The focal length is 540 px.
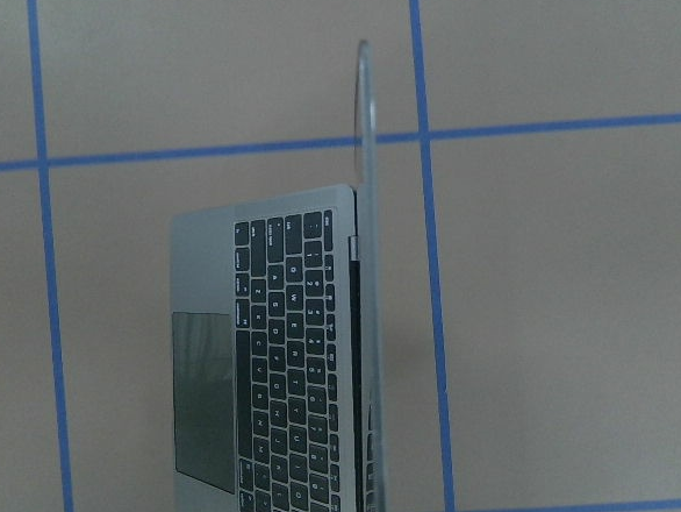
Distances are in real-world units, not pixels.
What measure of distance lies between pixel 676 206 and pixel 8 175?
0.696 metres

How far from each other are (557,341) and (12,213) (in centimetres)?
58.4

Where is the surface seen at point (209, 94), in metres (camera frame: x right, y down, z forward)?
(-0.137, -0.168, 0.567)

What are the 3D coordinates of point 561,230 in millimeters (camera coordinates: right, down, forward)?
(228, -26, 556)

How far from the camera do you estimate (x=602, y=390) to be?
55.3 centimetres

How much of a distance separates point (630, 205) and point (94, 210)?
0.556 meters

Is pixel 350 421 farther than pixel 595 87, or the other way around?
pixel 595 87

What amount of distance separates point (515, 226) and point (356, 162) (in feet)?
0.581

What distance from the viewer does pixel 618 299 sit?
1.817 feet

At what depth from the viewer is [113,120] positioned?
0.567 meters

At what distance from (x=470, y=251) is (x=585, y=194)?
13.1 centimetres

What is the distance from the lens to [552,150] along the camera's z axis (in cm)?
55.7

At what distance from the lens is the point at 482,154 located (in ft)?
1.835

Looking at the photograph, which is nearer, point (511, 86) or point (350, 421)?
point (350, 421)

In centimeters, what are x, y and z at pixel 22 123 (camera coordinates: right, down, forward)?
(-33.4, -13.9, 56.8)

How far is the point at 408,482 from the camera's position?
0.556 m

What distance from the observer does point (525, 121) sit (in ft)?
1.832

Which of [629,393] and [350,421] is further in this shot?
[629,393]

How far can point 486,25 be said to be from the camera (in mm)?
561

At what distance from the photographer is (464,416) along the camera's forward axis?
1.824ft

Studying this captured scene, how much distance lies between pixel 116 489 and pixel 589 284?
536 millimetres
